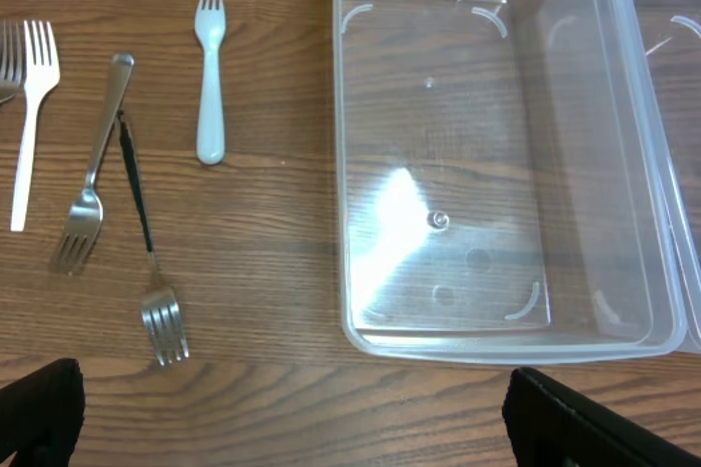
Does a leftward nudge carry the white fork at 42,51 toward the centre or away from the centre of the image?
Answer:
Away from the centre
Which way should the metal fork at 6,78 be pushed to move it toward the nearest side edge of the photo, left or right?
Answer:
Left
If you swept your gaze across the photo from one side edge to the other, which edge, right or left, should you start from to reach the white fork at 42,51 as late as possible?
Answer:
Right
